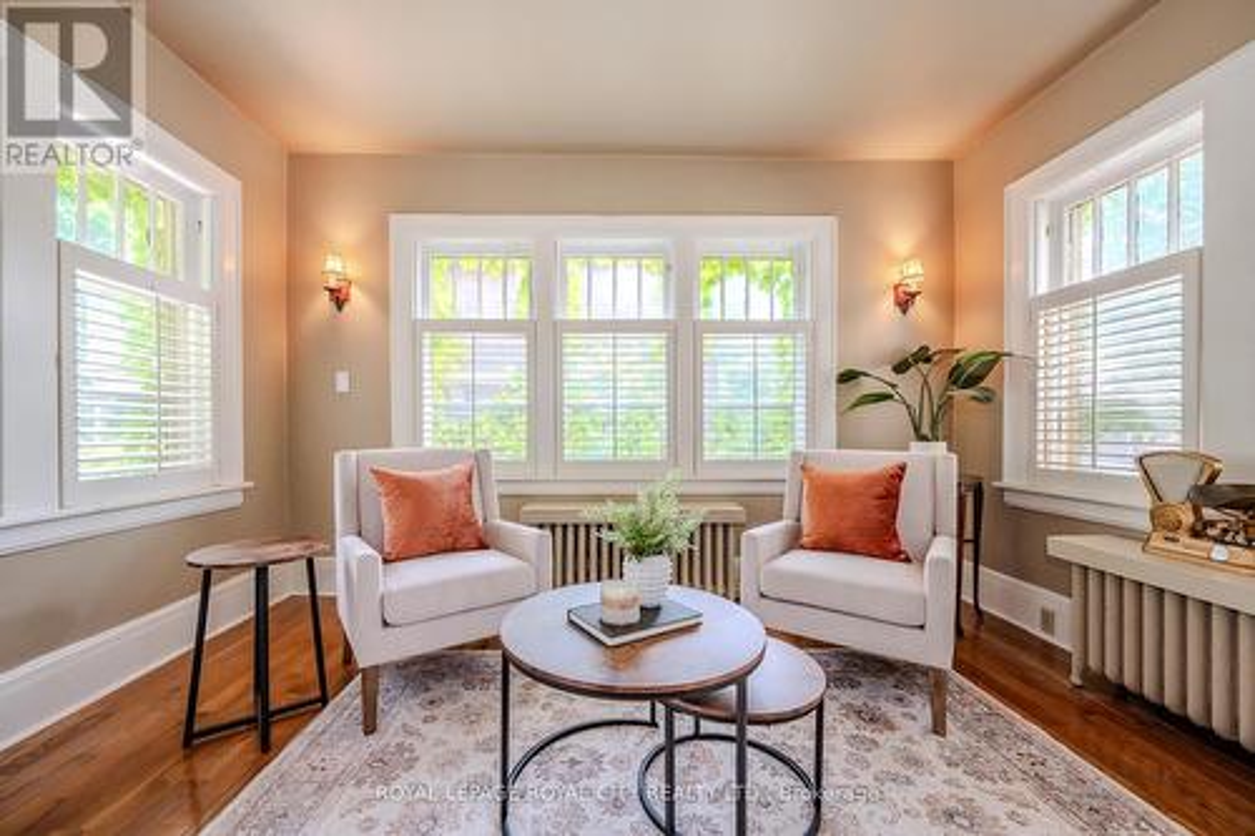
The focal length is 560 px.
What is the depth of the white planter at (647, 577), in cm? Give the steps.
Opposite edges: (647, 556), (647, 607)
Physical size ≈ 15.3 cm
Size in the image = 607 - 556 = 51 px
Distance = focal length × physical size / size in the image = 560 × 15.3 / 51 = 168.0 cm
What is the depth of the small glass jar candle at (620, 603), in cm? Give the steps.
Opposite edges: (620, 579), (620, 626)
Physical size ≈ 12.8 cm
Size in the image = 626 - 579 = 47 px
Distance = focal length × physical size / size in the image = 560 × 12.8 / 47 = 152.5 cm
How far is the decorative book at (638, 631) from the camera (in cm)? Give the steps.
Opposite edges: (568, 621), (702, 615)
Physical size ≈ 37.0 cm
Size in the image = √((702 - 568)² + (621 - 615)²) = 134 px
Distance = focal length × physical size / size in the image = 560 × 37.0 / 134 = 154.6 cm
